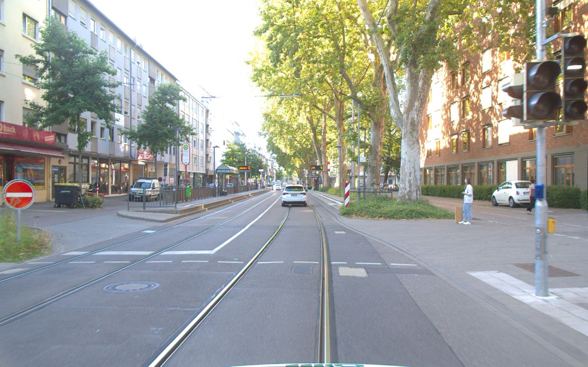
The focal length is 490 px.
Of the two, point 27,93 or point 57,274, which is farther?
point 27,93

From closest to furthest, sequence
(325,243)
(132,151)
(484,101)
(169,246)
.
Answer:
1. (169,246)
2. (325,243)
3. (484,101)
4. (132,151)

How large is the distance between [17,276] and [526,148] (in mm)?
33545

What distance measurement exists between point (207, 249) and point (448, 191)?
3758 centimetres

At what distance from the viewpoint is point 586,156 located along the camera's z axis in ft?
90.5

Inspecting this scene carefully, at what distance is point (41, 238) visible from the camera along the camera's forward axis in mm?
12452

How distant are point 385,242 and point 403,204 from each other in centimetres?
838

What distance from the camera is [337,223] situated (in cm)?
1864

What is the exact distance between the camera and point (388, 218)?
19.7 m

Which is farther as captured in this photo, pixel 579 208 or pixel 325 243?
pixel 579 208

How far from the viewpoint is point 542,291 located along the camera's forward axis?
7012 millimetres

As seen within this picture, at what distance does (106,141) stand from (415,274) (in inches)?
1596

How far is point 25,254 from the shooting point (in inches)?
418

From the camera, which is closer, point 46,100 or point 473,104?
point 46,100

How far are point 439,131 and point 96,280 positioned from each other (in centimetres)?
5036

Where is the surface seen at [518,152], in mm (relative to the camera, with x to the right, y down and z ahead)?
(15882, -1923, 35717)

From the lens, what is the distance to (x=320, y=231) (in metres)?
15.8

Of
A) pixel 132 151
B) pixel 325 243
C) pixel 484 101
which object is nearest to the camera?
pixel 325 243

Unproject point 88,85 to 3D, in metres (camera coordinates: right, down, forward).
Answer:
(-11.78, -5.08, 27.62)

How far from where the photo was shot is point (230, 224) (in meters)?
18.6

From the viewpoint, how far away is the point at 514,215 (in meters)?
22.2

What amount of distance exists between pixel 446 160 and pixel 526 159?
655 inches

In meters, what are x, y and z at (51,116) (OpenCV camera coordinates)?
(-13.47, -3.33, 26.89)
